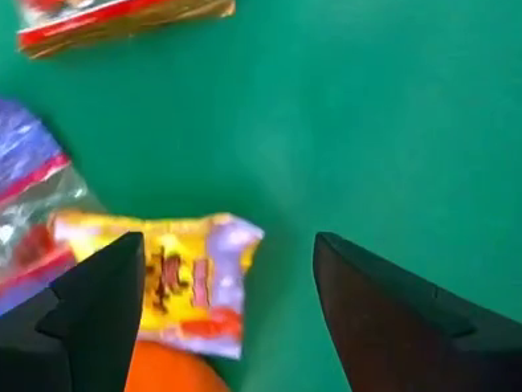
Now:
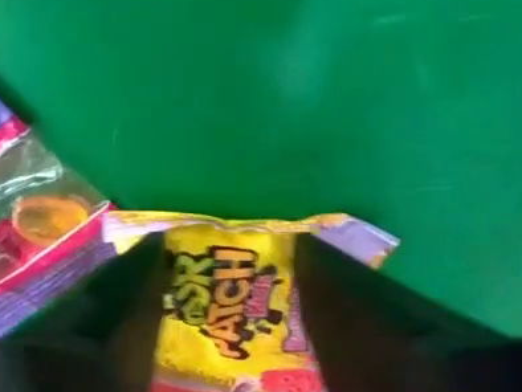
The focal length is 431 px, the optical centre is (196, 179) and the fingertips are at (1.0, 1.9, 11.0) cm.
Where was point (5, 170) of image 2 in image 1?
[49, 189]
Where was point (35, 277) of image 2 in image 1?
[54, 268]
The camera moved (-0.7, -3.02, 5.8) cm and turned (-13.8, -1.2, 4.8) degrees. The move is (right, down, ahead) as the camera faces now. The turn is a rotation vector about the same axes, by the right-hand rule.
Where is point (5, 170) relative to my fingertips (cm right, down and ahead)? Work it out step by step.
In image 1: (49, 189)
Lens distortion: small
Corrected for the turn = (49, 189) rotated by (13.8, 1.2, -4.8) degrees = (53, 96)
Parallax in y = 96 - 170 = -74 px
Pixels from centre = 96 - 179 = -83 px
Depth = (focal length * move down - pixels from centre * move ahead) / parallax = (431 * (-3.02) - (-83) * 5.8) / (-74) = (-1301.62 - (-481.4)) / (-74) = -820.22 / (-74) = 11.1 cm
Right of the camera = (x - centre x) * depth / focal length = (5 - 196) * 11.1 / 431 = -4.9 cm
Down from the camera = (y - centre y) * depth / focal length = (170 - 179) * 11.1 / 431 = -0.2 cm
Offset = (right, down, depth) - fingertips = (-4.9, -0.2, 11.1) - (1.0, 1.9, 11.0) = (-5.9, -2.1, 0.1) cm
Between the fingers? no
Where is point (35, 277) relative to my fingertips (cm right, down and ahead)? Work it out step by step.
In image 1: (54, 268)
Lens distortion: small
Corrected for the turn = (54, 268) rotated by (13.8, 1.2, -4.8) degrees = (71, 174)
Parallax in y = 174 - 277 = -103 px
Pixels from centre = 174 - 179 = -5 px
Depth = (focal length * move down - pixels from centre * move ahead) / parallax = (431 * (-3.02) - (-5) * 5.8) / (-103) = (-1301.62 - (-29)) / (-103) = -1272.62 / (-103) = 12.4 cm
Right of the camera = (x - centre x) * depth / focal length = (35 - 196) * 12.4 / 431 = -4.6 cm
Down from the camera = (y - centre y) * depth / focal length = (277 - 179) * 12.4 / 431 = 2.8 cm
Offset = (right, down, depth) - fingertips = (-4.6, 2.8, 12.4) - (1.0, 1.9, 11.0) = (-5.6, 0.9, 1.4) cm
Between the fingers? no
